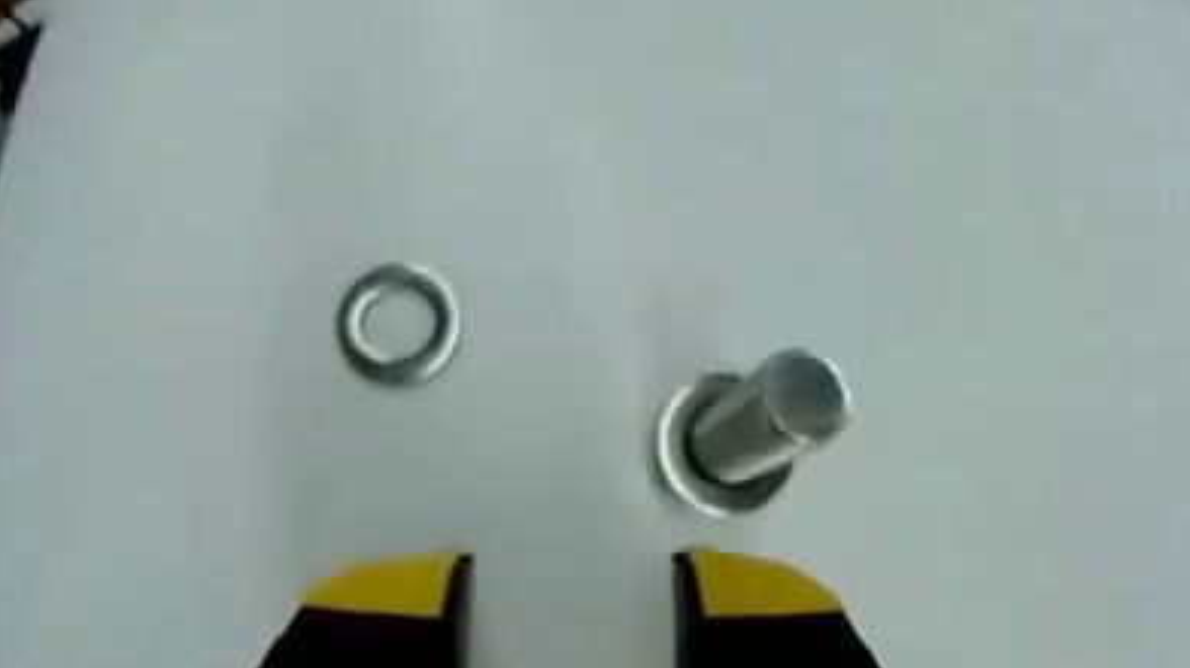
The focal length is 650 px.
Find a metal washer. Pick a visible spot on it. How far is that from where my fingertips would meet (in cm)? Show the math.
Where the fingertips would meet: at (566, 566), depth ~ 12.5 cm
Metal washer: at (393, 277), depth ~ 18.3 cm
Forward = object depth - fingertip depth = 18.3 - 12.5 = 5.8 cm
Right of the fingertips ~ -4.9 cm
Down from the fingertips ~ -6.0 cm
Distance = sqrt(forward**2 + right**2 + down**2) = sqrt(5.8**2 + (-4.9)**2 + (-6.0)**2) = 9.7 cm
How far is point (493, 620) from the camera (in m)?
0.14
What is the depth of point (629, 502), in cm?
15.8
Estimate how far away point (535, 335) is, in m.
0.18
